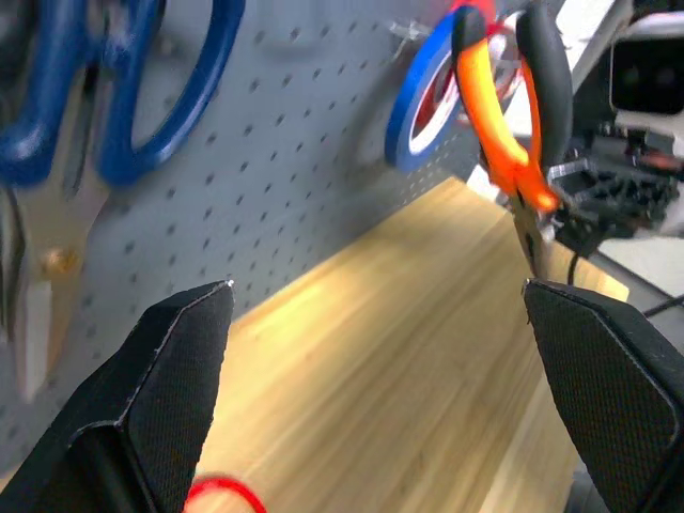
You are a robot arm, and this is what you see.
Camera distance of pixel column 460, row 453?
32.7cm

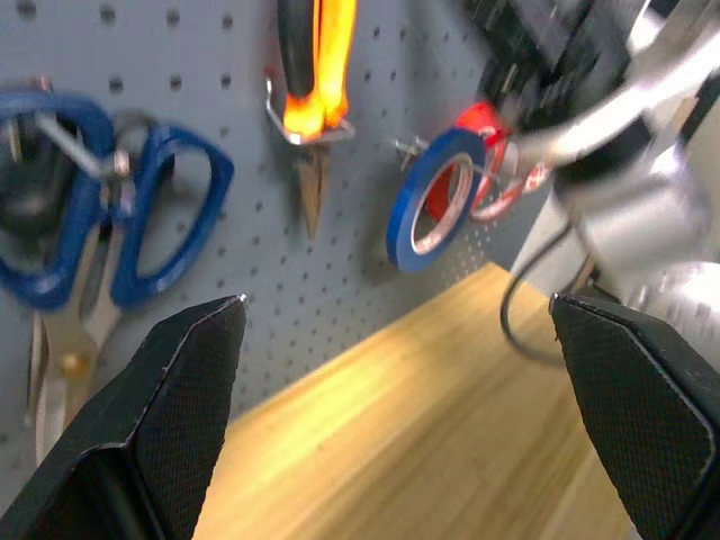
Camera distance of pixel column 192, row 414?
7.3cm

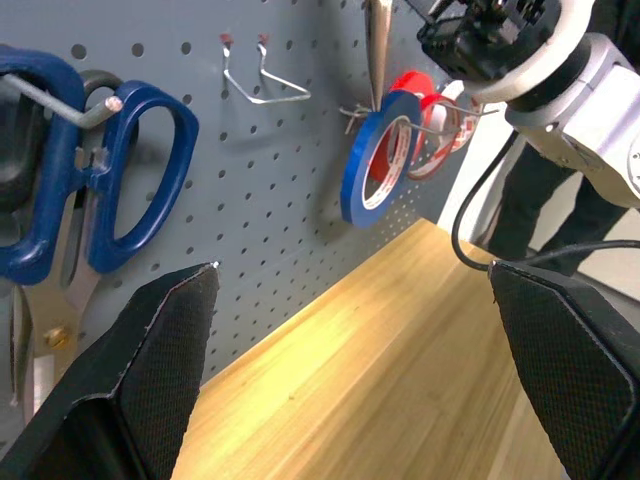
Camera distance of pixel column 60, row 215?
13.2cm

